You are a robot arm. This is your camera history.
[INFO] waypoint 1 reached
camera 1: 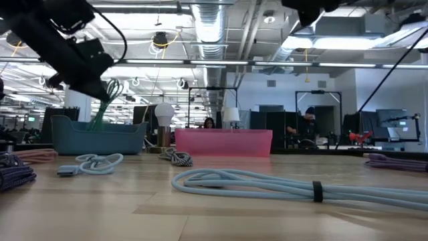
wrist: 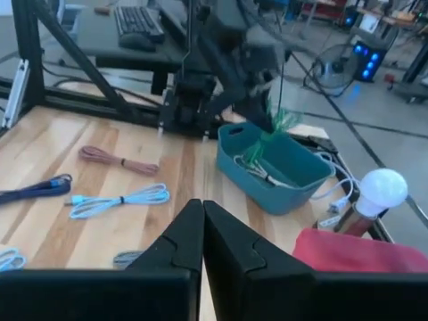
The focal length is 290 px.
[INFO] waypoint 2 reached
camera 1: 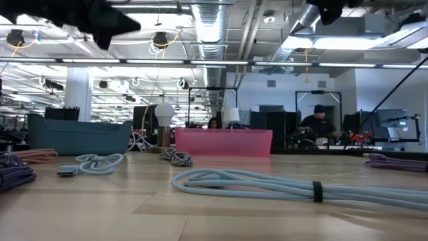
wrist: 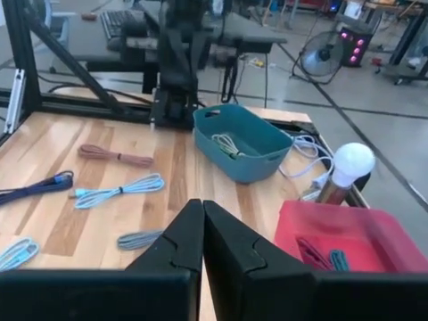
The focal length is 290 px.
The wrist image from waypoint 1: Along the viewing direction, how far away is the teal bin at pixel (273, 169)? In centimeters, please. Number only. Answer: 62.6
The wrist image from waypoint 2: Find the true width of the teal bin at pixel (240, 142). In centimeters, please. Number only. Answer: 21.2
